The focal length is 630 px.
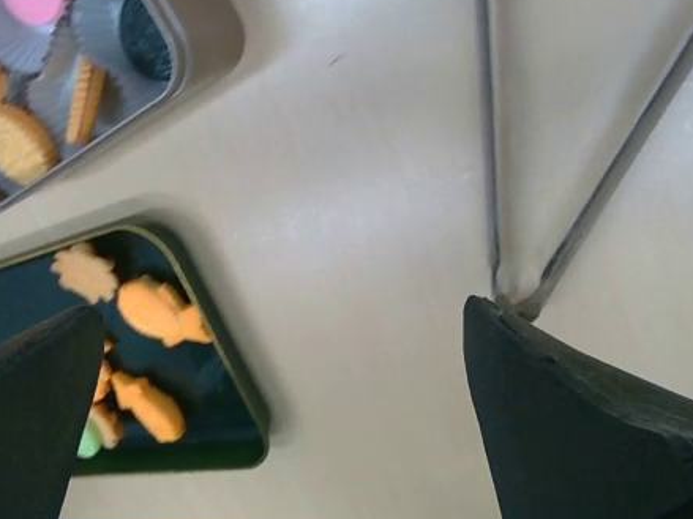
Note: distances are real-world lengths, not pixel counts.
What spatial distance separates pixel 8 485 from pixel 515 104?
0.235m

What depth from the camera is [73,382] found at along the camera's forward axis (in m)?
0.127

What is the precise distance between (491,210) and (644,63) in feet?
0.286

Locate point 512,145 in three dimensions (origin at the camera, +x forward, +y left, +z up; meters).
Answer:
(0.277, -0.072, 0.050)

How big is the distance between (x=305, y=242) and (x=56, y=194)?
16.8cm

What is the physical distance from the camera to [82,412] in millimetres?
133

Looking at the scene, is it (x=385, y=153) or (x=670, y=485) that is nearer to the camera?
(x=670, y=485)

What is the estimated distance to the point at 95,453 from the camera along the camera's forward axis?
1.576 ft

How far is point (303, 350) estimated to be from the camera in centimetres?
37.4

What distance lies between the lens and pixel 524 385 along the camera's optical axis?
0.110 meters

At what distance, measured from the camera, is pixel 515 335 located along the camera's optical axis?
0.117m

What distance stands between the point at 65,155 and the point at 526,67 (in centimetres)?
23.7

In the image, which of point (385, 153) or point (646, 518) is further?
point (385, 153)

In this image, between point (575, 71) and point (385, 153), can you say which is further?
point (385, 153)

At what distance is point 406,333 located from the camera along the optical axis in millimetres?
344

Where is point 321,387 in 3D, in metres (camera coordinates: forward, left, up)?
(0.383, 0.016, -0.077)

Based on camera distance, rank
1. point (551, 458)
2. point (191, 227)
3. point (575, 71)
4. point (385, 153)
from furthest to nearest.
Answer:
1. point (191, 227)
2. point (385, 153)
3. point (575, 71)
4. point (551, 458)

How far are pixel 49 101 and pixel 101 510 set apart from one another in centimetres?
38.1

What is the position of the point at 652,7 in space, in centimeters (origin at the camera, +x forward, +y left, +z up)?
(23.6, -11.4, 9.5)

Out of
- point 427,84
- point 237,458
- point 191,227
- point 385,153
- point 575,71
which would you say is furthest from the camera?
point 237,458

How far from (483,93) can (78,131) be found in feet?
0.649

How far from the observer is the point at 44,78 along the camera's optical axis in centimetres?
30.9

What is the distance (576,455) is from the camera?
0.297 feet
